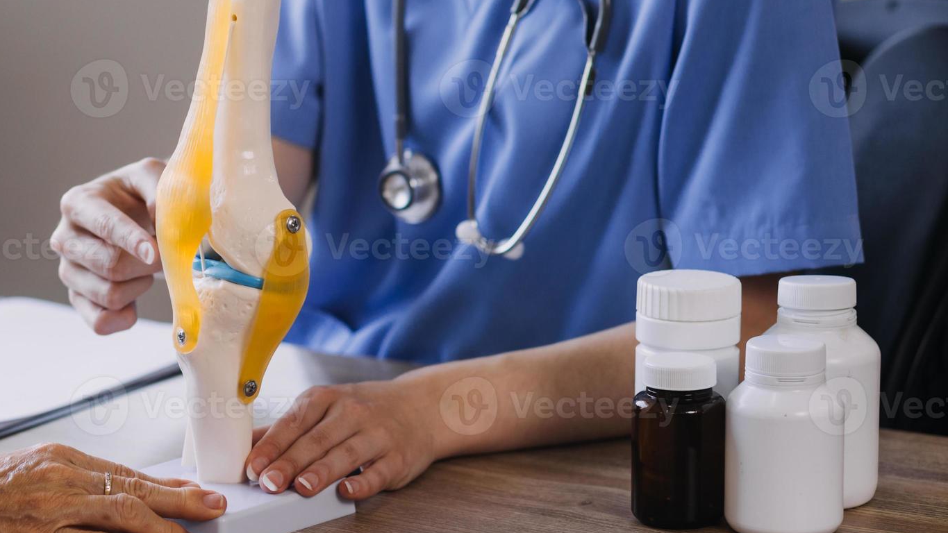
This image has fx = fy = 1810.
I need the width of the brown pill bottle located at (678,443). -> 51 millimetres.
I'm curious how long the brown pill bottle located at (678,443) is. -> 97 millimetres.
